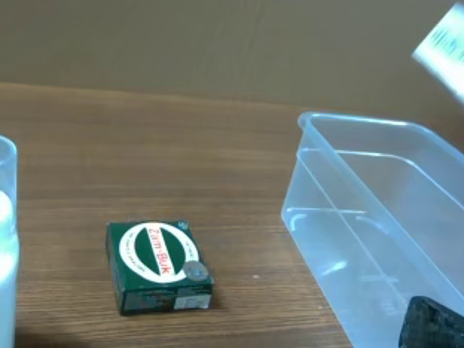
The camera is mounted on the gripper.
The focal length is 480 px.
Prompt: open gripper how much for the small green box, in millimeters? Answer in a sentence.
Response: Measured across, the small green box comes to 61 mm.

Prompt: The small green box is how far from the camera, in millimeters? Answer in a sentence.
Response: Measured from the camera, the small green box is 316 mm away.

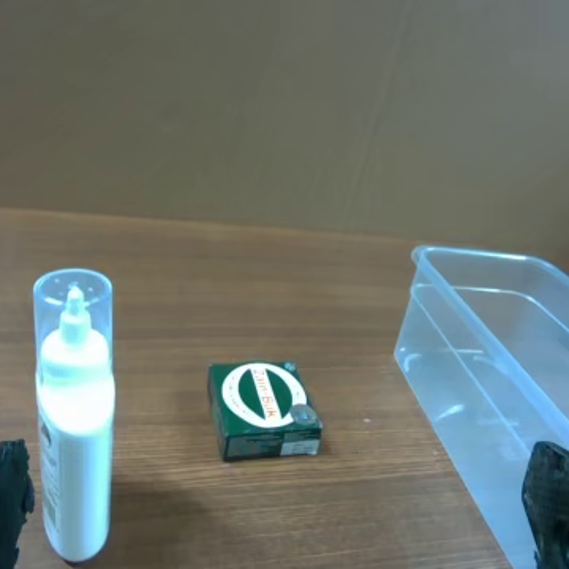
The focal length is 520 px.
Prompt: The bottle is how far from the camera, in millimeters? Answer in a sentence.
Response: Measured from the camera, the bottle is 201 mm away.

